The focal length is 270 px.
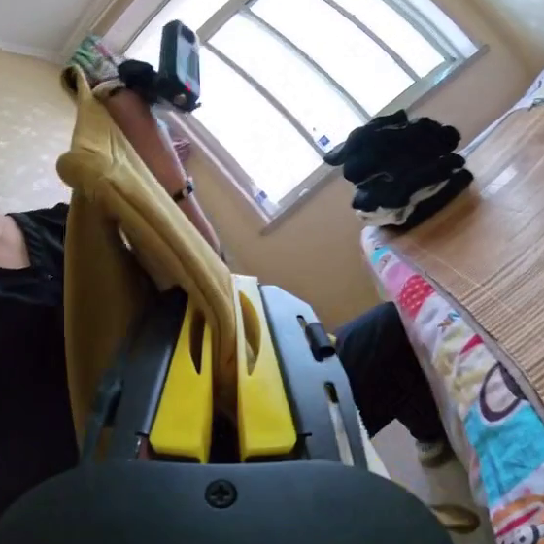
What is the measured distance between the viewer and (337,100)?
1651mm

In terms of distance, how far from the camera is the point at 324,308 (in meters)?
1.93

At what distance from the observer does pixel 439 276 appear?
1.502ft

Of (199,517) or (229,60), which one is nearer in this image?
(199,517)

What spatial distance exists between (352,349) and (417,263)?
256mm

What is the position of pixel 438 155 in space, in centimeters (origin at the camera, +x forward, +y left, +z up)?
(70.7, -51.1, 34.2)

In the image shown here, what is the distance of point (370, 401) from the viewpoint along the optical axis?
1.436ft

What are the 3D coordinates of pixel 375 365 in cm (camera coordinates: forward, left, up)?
(44.9, -18.6, -16.0)

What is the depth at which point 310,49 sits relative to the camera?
1.58 meters

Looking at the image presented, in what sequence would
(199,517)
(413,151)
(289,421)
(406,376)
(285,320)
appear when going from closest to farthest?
(199,517) → (289,421) → (285,320) → (406,376) → (413,151)

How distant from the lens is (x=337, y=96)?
1.64 metres

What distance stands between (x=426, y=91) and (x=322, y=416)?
6.225ft

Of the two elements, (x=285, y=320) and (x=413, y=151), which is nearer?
(x=285, y=320)

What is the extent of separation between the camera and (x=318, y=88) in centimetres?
165.8

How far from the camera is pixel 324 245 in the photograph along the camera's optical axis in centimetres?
180.5

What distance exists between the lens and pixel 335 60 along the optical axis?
1.57 metres

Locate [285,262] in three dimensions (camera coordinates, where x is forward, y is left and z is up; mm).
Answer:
(1917, -94, 65)

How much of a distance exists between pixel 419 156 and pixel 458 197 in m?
0.16

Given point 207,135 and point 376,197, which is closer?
point 376,197

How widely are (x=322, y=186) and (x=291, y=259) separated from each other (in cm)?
53.8

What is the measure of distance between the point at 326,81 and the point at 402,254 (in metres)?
1.58

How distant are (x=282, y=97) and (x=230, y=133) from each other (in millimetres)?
462

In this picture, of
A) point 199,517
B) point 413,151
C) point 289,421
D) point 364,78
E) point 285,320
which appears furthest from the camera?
point 364,78
